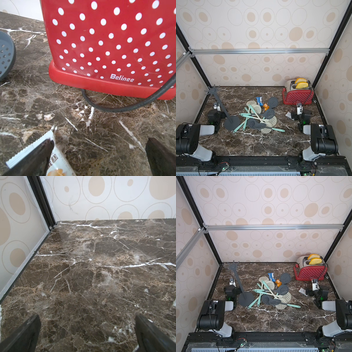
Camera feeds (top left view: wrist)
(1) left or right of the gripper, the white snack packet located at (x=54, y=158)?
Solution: Left
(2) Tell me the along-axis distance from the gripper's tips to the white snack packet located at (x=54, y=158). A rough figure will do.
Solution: 1 cm
